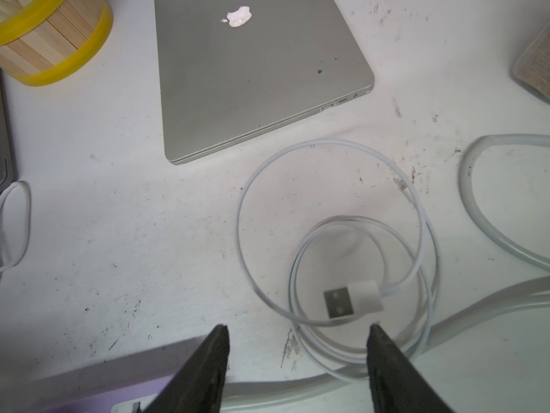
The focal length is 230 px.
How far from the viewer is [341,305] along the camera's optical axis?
167mm

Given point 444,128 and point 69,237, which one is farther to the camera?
point 69,237

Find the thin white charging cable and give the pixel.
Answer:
(237,223)

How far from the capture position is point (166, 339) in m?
0.19

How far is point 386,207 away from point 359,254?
42mm

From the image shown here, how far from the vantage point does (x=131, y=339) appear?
198 millimetres

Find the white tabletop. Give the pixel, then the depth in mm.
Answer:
(125,213), 241 mm

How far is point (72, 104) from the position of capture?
31.9cm

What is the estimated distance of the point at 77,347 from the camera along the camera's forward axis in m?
0.21

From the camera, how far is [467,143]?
0.593 feet

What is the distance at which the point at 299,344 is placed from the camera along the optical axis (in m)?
0.16

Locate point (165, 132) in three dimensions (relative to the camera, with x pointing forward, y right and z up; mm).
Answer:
(250, -112, 71)

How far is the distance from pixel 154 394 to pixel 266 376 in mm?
71

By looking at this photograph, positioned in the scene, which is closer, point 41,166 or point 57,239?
point 57,239

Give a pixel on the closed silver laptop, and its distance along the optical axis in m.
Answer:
[256, 71], 0.248 m

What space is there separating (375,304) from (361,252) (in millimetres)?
36

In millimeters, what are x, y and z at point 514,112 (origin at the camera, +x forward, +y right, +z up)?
(178, 204, 74)

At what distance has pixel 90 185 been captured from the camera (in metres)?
0.26

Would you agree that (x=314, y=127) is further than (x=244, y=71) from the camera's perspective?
No

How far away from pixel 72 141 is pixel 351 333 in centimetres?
35.7
